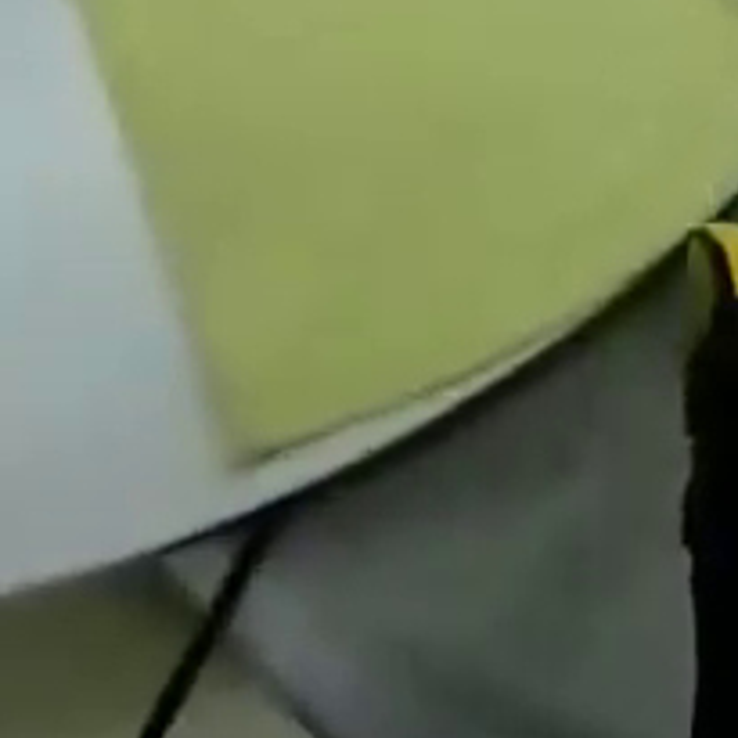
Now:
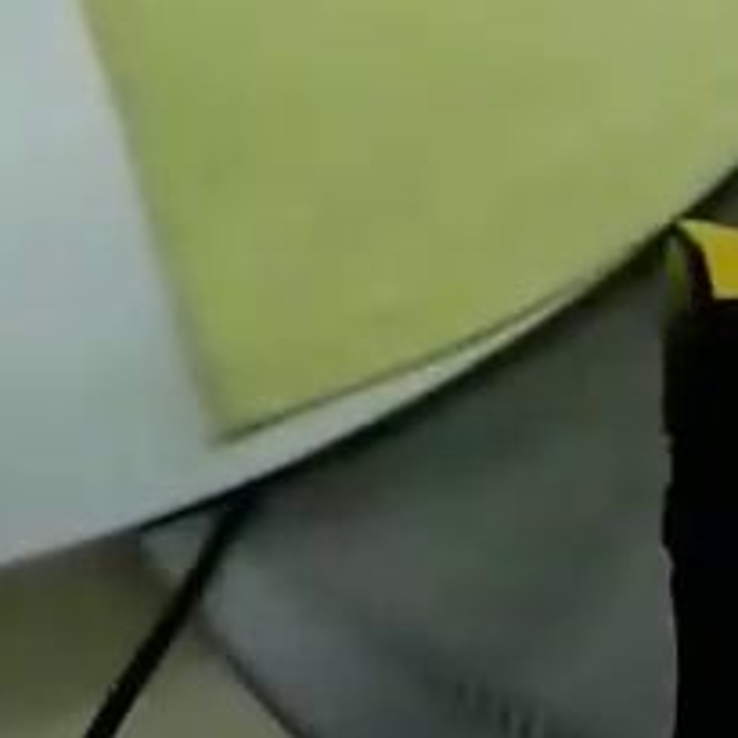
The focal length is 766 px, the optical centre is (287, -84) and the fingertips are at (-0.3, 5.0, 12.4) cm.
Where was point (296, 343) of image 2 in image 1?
[309, 376]
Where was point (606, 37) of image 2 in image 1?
[601, 82]
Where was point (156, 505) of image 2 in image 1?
[173, 530]
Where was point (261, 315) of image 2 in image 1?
[273, 349]
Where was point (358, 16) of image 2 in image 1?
[361, 72]
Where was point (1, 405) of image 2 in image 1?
[24, 437]
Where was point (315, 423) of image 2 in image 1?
[329, 449]
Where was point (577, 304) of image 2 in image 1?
[583, 329]
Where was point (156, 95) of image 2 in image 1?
[168, 146]
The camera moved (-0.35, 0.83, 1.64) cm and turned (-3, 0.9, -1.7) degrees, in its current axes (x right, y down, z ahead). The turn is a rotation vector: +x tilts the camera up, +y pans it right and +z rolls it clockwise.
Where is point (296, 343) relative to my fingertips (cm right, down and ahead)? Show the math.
Match in image 1: (309, 376)
Lens distortion: too large to triangulate
Depth by eye ≈ 17.3 cm
Right of the camera ≈ 0.2 cm
Down from the camera ≈ 10.9 cm
Offset = (right, down, depth) - fingertips = (0.2, 10.9, 17.3) - (-0.3, 5.0, 12.4) = (0.5, 5.9, 4.9) cm
Between the fingers? no
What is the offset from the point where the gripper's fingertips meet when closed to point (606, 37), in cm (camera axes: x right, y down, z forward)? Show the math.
Match in image 1: (601, 82)
Lens distortion: large, but it mostly cancels out here
Corrected for the turn = (601, 82) rotated by (3, -0.9, 1.7) degrees = (580, 48)
Parallax in x = 580 - 606 = -26 px
Pixels from centre = 580 - 287 = 293 px
Depth = (focal length · move right - pixels from centre · move ahead) / parallax = (766 · (-0.35) - 293 · 1.64) / (-26) = (-268.1 - 480.52) / (-26) = -748.62 / (-26) = 28.8 cm
Right of the camera ≈ 12.9 cm
Down from the camera ≈ 4.9 cm
Offset = (right, down, depth) - fingertips = (12.9, 4.9, 28.8) - (-0.3, 5.0, 12.4) = (13.2, -0.1, 16.4) cm
Between the fingers? no
